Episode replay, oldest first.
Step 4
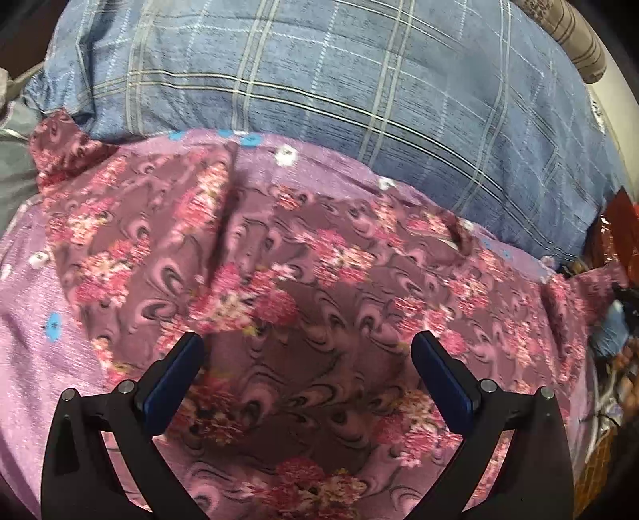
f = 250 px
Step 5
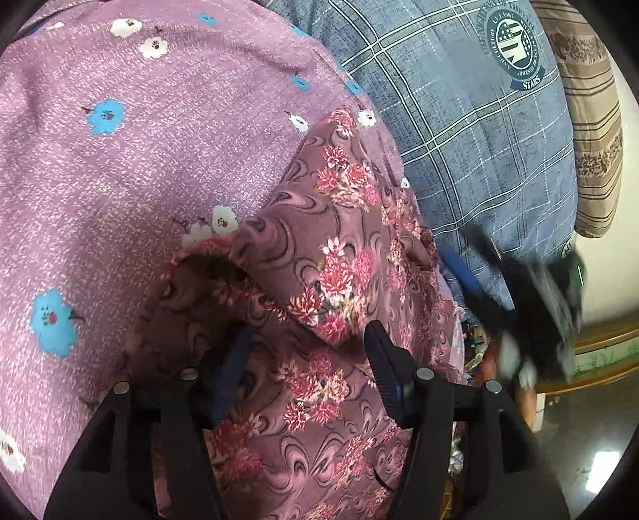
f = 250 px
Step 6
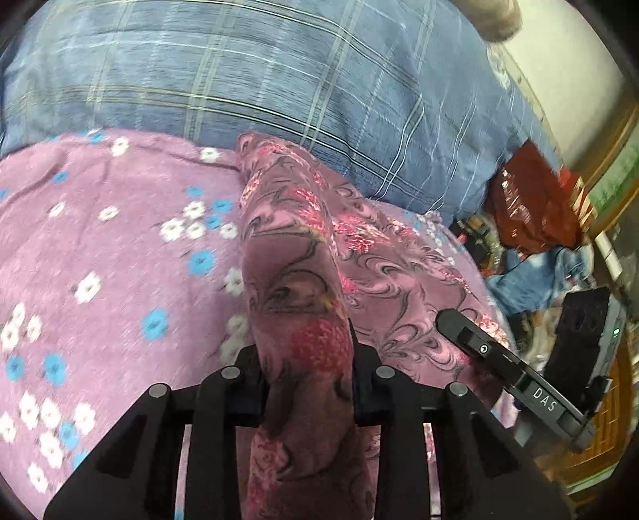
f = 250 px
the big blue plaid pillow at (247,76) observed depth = 24.9 cm.
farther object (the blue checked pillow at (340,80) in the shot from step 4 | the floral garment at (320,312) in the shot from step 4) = The blue checked pillow.
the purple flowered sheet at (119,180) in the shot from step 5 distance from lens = 8.9 cm.
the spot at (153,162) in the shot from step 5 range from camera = 10.4 cm.
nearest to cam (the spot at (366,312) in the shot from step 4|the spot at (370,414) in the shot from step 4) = The spot at (370,414) in the shot from step 4.
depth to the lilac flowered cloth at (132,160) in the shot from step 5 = 9.4 cm.
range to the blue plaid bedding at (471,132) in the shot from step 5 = 29.5 cm.
